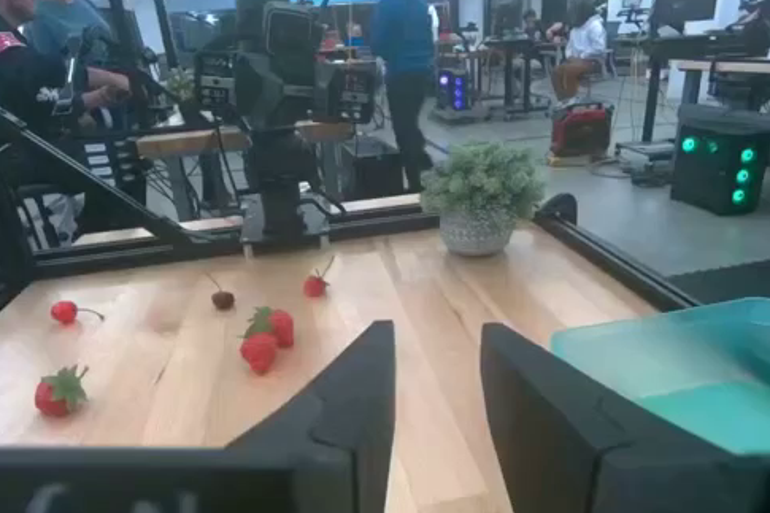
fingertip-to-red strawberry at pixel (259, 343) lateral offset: left: 12.4 cm
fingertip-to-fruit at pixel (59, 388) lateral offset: left: 27.5 cm
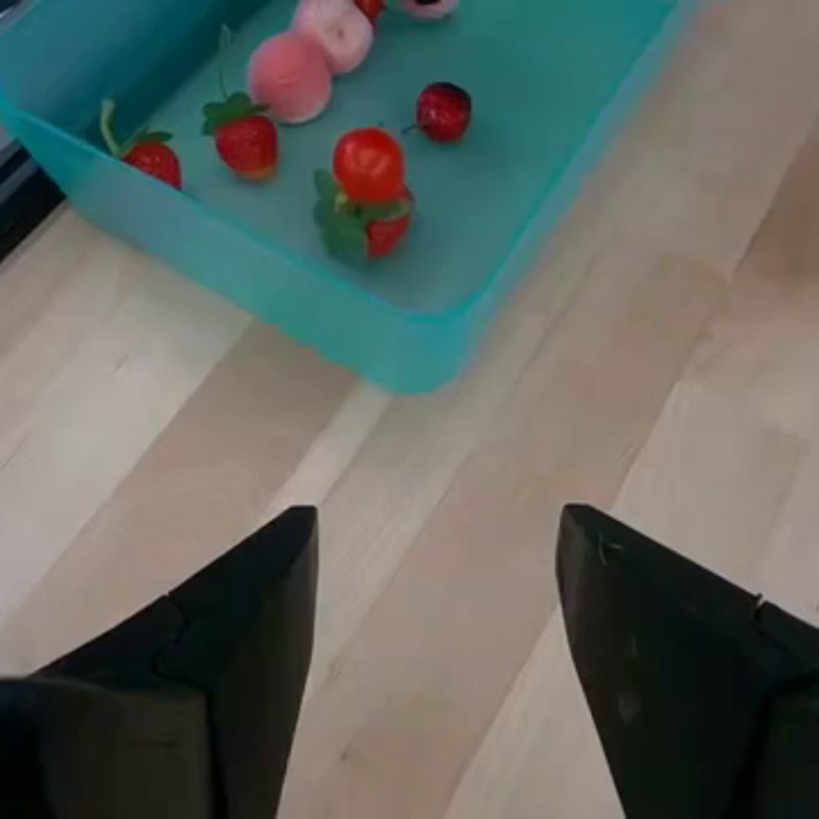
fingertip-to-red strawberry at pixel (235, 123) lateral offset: left: 6.5 cm
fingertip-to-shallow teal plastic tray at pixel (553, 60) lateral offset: right: 6.7 cm
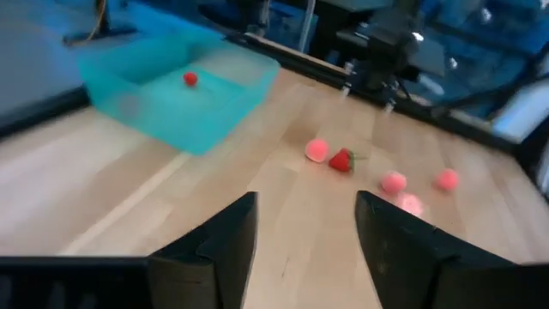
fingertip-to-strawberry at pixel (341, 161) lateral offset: right: 8.1 cm
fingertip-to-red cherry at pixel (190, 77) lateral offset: left: 15.7 cm
